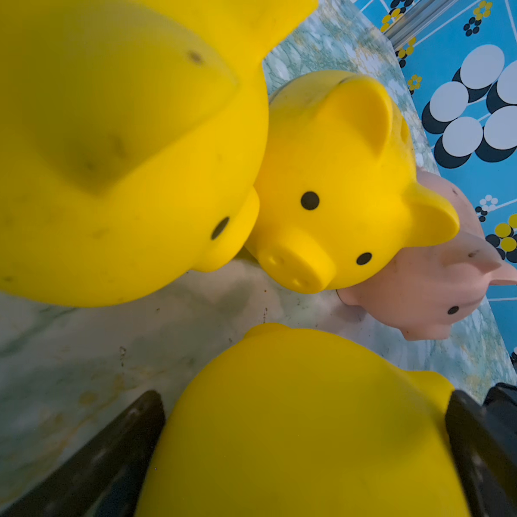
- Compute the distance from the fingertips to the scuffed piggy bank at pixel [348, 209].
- 7.3 cm
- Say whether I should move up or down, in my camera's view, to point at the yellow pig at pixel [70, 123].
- up
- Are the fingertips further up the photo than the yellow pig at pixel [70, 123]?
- no
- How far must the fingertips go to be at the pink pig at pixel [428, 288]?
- 12.1 cm
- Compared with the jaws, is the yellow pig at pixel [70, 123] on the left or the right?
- left
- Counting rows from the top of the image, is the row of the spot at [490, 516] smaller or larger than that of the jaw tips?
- larger
